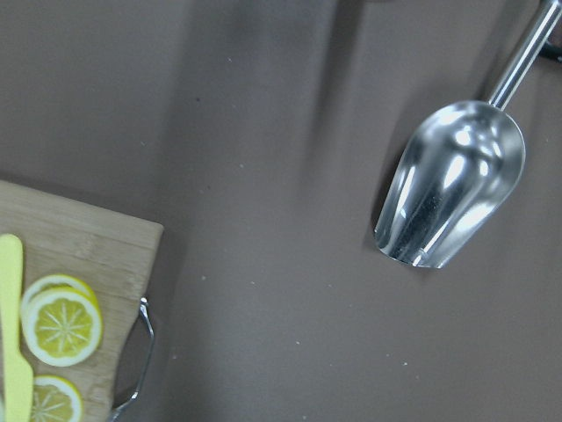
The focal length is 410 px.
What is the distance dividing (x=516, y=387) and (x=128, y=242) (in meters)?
0.38

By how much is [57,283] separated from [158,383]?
0.12 metres

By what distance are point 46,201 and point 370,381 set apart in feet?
1.05

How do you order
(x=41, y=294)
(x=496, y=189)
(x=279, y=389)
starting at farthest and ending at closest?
(x=279, y=389) > (x=496, y=189) > (x=41, y=294)

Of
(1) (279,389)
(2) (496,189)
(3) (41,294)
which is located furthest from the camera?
(1) (279,389)

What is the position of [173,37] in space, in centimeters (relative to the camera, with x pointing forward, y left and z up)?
(34.4, 9.2, 14.6)

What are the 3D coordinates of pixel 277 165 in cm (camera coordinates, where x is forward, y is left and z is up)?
(35.7, 0.4, 3.9)

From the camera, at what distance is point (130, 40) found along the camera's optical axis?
340 mm

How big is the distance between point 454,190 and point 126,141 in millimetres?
278

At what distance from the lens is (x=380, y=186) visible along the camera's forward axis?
1.203ft

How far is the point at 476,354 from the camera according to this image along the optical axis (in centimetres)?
38.3

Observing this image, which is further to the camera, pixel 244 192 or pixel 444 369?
pixel 444 369

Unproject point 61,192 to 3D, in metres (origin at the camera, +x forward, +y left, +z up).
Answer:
(0.340, 0.185, 0.014)

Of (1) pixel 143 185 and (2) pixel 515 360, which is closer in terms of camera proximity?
(1) pixel 143 185

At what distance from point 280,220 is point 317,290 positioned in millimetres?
72

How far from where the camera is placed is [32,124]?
33.6cm

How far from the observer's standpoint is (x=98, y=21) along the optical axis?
1.107 feet

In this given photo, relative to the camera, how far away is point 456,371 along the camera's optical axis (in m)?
0.38

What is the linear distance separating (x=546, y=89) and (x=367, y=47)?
17.5cm

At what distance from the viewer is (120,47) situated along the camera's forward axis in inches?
13.39

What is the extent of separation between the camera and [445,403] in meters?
0.38

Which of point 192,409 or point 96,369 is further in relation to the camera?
point 192,409

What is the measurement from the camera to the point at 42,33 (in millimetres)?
333
